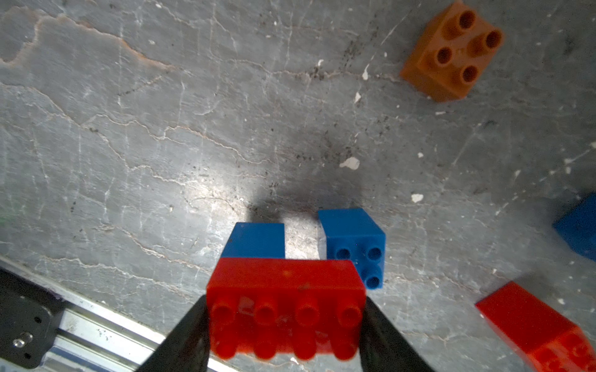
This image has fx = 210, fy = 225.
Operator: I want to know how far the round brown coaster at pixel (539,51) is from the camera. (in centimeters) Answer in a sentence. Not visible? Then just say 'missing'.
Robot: missing
Operator: What's the depth of the spot at (386,304) in this frame? (in centimeters) Answer in a sentence.
Robot: Along the camera's viewing axis, the spot at (386,304) is 16.5 centimetres out.
Operator: Point to a long red lego brick, then give the depth in centimeters. Not visible? Then just say 'missing'.
Robot: (285,290), 8.0 centimetres
Operator: Straight-line distance, the spot at (249,277) to the spot at (102,224)? (in centimeters) Answer in a sentence.
Robot: The direct distance between the spot at (249,277) and the spot at (102,224) works out to 14.0 centimetres.
Operator: Give me the direct distance from the spot at (216,168) to the brown brick at pixel (451,51). (in centimeters) Answer in a sentence. Not visible? Then just say 'missing'.
Robot: From the spot at (216,168) to the brown brick at pixel (451,51) it is 14.5 centimetres.
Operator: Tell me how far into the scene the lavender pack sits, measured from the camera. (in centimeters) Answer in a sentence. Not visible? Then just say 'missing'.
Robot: missing
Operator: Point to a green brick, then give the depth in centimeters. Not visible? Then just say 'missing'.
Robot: missing
